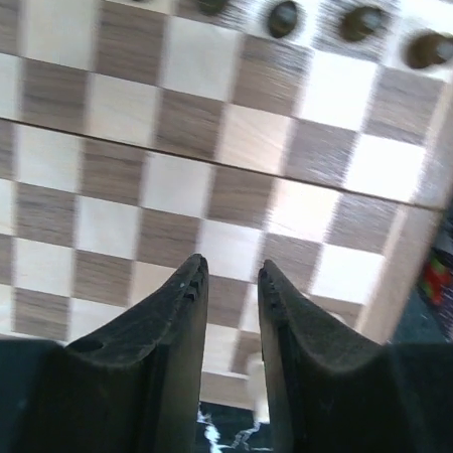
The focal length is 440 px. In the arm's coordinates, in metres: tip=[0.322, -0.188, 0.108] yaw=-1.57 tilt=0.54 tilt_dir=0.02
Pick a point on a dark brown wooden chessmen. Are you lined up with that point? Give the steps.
Dark brown wooden chessmen: at (433, 47)
Spot straight below the gripper: (234, 207)
Error right in the picture: about 0.077 m
Error up in the picture: about 0.072 m
Picture right, in the arm's axes = (cos(yaw), sin(yaw)) = (cos(-1.57), sin(-1.57)) = (0.001, -1.000)
Picture up, in the arm's axes = (-sin(yaw), cos(yaw)) = (1.000, 0.001)
Move = error right * picture right + error up * picture up = 0.077 * (0.001, -1.000) + 0.072 * (1.000, 0.001) = (0.072, -0.077) m
Goal = tip + move = (0.322, -0.188) + (0.072, -0.077) = (0.394, -0.265) m
Distance to move = sqrt(0.072^2 + (-0.077)^2) = 0.105 m
Lined up (within 0.02 m)? 0.105 >= 0.02, so no
